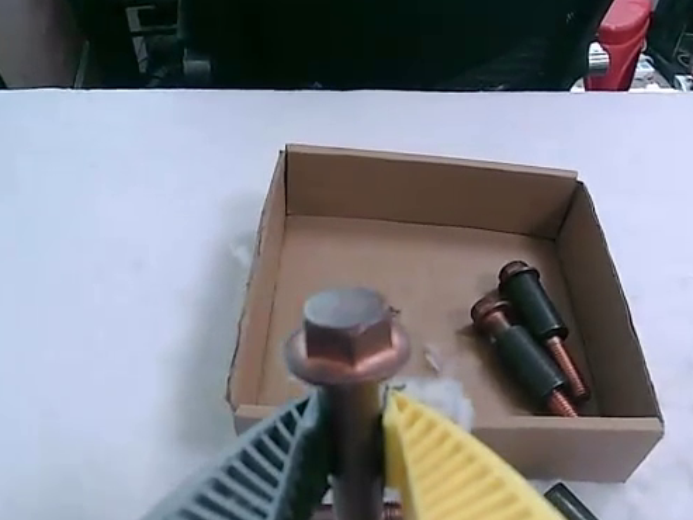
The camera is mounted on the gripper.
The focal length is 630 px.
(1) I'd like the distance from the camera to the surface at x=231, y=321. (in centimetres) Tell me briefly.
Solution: Roughly 30.6 cm.
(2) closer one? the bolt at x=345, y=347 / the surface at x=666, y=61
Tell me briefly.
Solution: The bolt at x=345, y=347 is closer to the camera.
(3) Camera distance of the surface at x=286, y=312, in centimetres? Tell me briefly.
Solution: Approximately 30.9 cm.
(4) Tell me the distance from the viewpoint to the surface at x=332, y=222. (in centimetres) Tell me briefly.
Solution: Roughly 35.9 cm.
